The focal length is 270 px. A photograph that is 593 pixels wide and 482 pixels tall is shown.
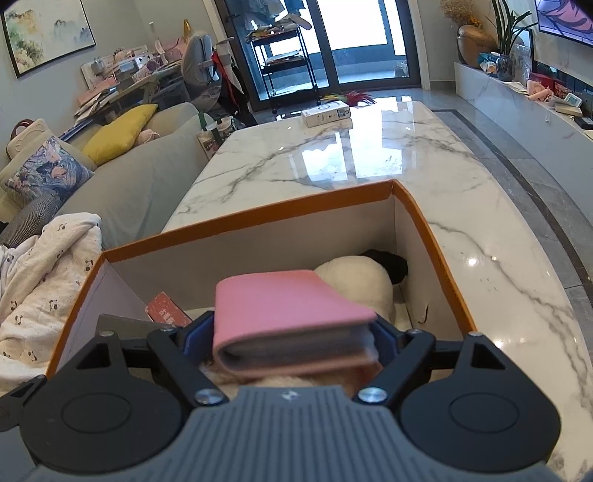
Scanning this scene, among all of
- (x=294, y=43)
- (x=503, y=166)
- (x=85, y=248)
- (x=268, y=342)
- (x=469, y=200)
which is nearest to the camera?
(x=268, y=342)

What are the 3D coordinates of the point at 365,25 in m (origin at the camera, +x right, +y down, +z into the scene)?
(0.668, -2.034, 1.845)

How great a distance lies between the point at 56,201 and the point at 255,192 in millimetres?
932

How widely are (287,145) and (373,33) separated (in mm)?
2318

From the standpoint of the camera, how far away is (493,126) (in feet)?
4.063

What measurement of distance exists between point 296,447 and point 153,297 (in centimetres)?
28.3

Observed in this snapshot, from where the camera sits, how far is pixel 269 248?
0.766ft

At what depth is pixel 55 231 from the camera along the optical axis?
541mm

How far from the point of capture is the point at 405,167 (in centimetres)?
40.3

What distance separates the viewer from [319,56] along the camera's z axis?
2058 millimetres

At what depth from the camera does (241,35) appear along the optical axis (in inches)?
76.94

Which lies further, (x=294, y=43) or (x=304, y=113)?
(x=294, y=43)

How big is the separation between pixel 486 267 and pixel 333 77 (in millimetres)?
2491

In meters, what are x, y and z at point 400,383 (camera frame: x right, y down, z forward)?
(0.027, 0.034, 0.060)

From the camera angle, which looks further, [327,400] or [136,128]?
[136,128]

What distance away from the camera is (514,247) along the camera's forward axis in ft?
0.788

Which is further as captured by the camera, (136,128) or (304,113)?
(136,128)

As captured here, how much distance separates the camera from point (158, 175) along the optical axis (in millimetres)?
951

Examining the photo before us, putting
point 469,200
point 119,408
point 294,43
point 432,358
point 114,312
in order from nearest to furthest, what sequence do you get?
point 119,408
point 432,358
point 114,312
point 469,200
point 294,43

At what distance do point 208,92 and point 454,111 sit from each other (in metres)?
1.662

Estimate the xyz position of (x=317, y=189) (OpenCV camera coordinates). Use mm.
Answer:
(39, -91, 417)

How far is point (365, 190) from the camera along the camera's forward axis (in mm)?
198

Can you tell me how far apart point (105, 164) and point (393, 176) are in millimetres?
1280
